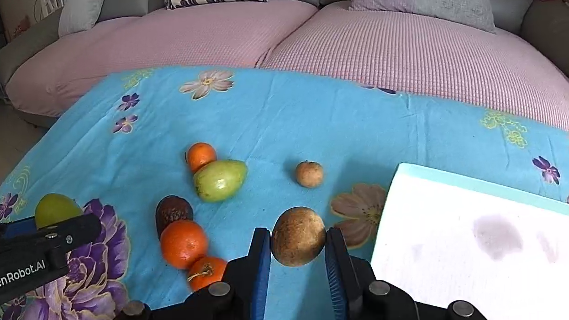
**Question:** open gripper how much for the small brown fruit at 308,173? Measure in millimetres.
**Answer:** about 27 mm

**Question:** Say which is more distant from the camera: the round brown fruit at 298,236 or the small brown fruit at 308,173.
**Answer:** the small brown fruit

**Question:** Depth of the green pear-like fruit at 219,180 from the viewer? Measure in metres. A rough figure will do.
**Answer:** about 0.24 m

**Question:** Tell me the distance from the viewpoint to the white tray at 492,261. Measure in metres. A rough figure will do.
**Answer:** about 0.18 m

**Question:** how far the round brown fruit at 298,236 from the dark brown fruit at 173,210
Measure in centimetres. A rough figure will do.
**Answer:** about 15 cm

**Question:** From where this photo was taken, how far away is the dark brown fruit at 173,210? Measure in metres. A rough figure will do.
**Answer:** about 0.22 m

